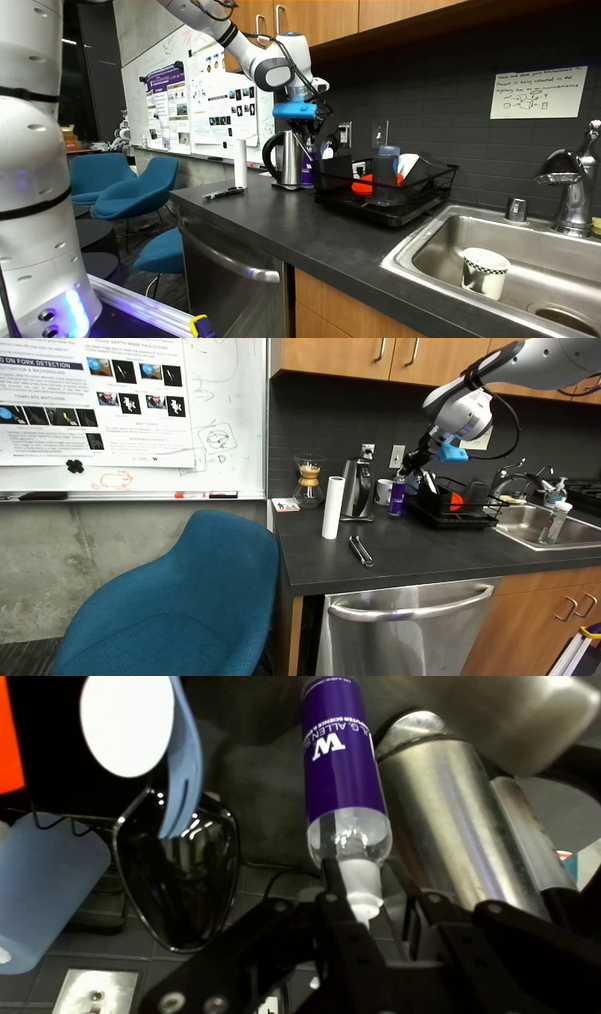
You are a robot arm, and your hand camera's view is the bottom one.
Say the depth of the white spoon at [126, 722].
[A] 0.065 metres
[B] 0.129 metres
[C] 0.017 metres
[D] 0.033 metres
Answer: B
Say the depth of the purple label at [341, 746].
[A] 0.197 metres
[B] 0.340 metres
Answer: A
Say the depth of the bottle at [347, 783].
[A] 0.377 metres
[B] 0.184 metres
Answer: B
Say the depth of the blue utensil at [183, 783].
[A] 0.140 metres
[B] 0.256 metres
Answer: A
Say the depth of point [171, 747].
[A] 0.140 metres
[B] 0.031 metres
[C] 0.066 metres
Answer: A
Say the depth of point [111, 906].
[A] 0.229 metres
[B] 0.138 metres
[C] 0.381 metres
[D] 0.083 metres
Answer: C
